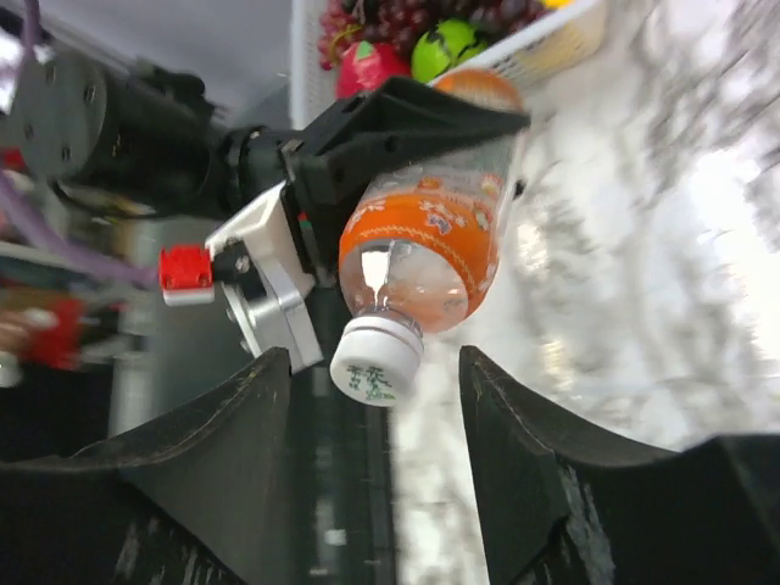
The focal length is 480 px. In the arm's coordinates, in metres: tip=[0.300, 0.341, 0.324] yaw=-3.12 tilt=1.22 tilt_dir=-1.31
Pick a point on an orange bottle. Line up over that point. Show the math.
Orange bottle: at (418, 250)
Going straight down, the gripper lands at: (399, 363)
Error right in the picture ≈ -0.002 m
Error up in the picture ≈ 0.046 m
Picture right, in the arm's axes = (cos(yaw), sin(yaw)) = (cos(-3.12), sin(-3.12)) = (-1.000, -0.022)
Picture up, in the arm's axes = (-sin(yaw), cos(yaw)) = (0.022, -1.000)
Move = error right · picture right + error up · picture up = -0.002 · (-1.000, -0.022) + 0.046 · (0.022, -1.000) = (0.003, -0.046) m
Goal = tip + move = (0.300, 0.341) + (0.003, -0.046) = (0.303, 0.295) m
Distance to move = √(0.003² + (-0.046)²) = 0.046 m
Lined up already (within 0.02 m)? 0.046 ≥ 0.02, so no
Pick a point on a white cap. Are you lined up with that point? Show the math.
White cap: at (378, 356)
Going straight down, the gripper lands at: (399, 363)
Error right in the picture ≈ -0.007 m
Error up in the picture ≈ 0.003 m
Picture right, in the arm's axes = (cos(yaw), sin(yaw)) = (cos(-3.12), sin(-3.12)) = (-1.000, -0.022)
Picture up, in the arm's axes = (-sin(yaw), cos(yaw)) = (0.022, -1.000)
Move = error right · picture right + error up · picture up = -0.007 · (-1.000, -0.022) + 0.003 · (0.022, -1.000) = (0.007, -0.003) m
Goal = tip + move = (0.300, 0.341) + (0.007, -0.003) = (0.307, 0.338) m
Distance to move = √(0.007² + (-0.003)²) = 0.008 m
Lined up (within 0.02 m)? 0.008 < 0.02, so yes
